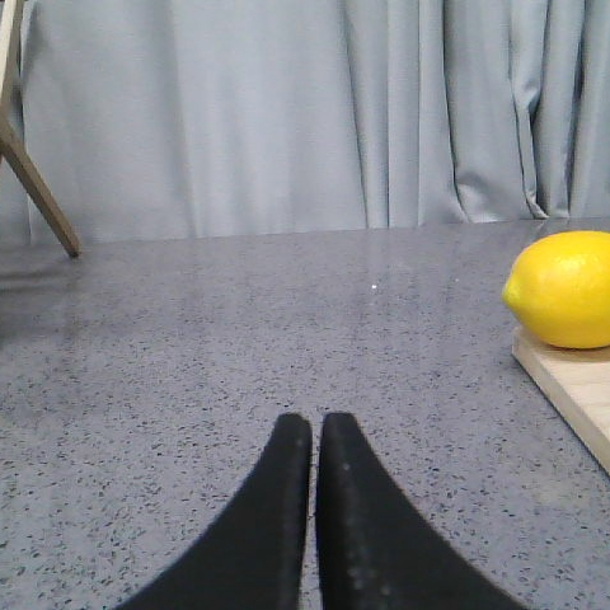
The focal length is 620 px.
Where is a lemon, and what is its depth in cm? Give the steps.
Pixel: (583, 289)
Edge pixels: (586, 230), (586, 347)
Size in the image = 347 - 230 = 117 px
True size ≈ 6.4 cm
Depth = focal length * true size / size in the image = 620 * 6.4 / 117 = 33.9 cm
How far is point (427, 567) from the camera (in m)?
0.070
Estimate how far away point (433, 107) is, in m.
0.665
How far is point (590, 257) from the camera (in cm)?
32.3
